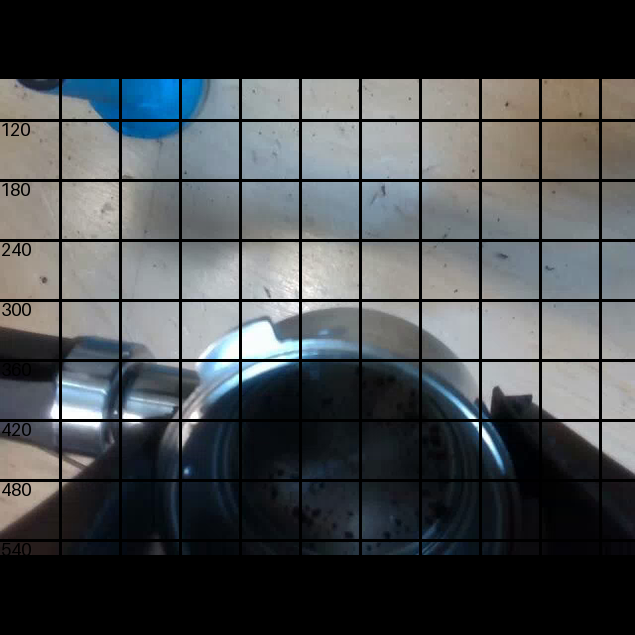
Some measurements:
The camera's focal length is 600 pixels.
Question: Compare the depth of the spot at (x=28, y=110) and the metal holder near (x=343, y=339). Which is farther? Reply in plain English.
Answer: From the camera's viewpoint, the farther of the spot at (x=28, y=110) and the metal holder near (x=343, y=339) is the spot at (x=28, y=110).

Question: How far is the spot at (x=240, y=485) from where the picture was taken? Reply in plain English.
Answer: In camera coordinates, the spot at (x=240, y=485) has a depth of 11.9 centimeters.

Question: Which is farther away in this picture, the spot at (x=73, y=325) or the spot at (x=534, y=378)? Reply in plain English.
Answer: Measured from the camera, the farther of the spot at (x=73, y=325) and the spot at (x=534, y=378) is the spot at (x=73, y=325).

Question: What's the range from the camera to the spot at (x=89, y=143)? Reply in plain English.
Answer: The spot at (x=89, y=143) is at a depth of 26.1 centimeters.

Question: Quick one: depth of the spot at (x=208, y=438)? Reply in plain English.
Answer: Looking through the camera, the spot at (x=208, y=438) is about 10.7 centimeters away.

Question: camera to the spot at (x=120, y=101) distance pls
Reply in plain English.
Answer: The spot at (x=120, y=101) lies at roughly 22.1 centimeters from the camera.

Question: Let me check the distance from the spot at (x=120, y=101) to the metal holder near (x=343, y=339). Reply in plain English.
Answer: The distance from the spot at (x=120, y=101) to the metal holder near (x=343, y=339) is 16.8 centimeters.

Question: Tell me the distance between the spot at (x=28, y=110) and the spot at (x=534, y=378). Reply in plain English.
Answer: Measured point to point, the spot at (x=28, y=110) and the spot at (x=534, y=378) are 24.1 centimeters apart.

